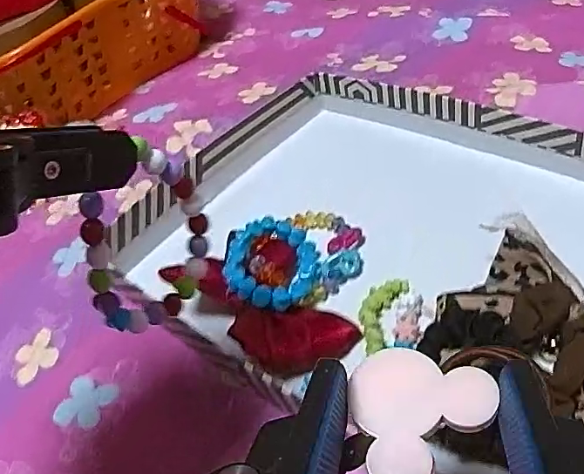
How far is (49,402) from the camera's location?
0.932 ft

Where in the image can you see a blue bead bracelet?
(269, 262)

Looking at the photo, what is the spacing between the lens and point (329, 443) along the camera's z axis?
0.09m

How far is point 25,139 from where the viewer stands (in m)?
0.13

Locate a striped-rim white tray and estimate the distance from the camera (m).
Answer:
[531, 136], 0.314 m

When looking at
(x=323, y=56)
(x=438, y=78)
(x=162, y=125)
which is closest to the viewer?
(x=438, y=78)

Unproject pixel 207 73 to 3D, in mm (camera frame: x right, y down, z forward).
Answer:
(-97, -176, 568)

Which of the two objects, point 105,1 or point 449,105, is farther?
point 105,1

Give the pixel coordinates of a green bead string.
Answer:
(378, 310)

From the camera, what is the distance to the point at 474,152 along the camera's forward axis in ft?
1.15

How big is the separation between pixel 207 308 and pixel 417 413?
0.668ft

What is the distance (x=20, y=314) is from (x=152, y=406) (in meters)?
0.15

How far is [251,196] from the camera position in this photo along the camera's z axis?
0.37 meters

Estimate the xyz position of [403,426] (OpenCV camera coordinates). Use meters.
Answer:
(0.024, 0.044, 0.117)

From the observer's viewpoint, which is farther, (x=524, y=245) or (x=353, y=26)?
(x=353, y=26)

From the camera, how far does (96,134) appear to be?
158mm

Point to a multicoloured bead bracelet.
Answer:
(143,258)

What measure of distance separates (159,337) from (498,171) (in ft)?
0.77

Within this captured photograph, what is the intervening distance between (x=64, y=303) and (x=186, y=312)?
0.332 ft

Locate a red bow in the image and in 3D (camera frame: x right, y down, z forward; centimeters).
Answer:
(291, 336), at (-0.1, 4.8, 25.6)

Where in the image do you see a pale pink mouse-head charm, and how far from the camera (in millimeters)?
(417, 410), 118 millimeters

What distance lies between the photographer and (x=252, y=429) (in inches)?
9.55

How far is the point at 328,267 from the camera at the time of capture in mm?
296
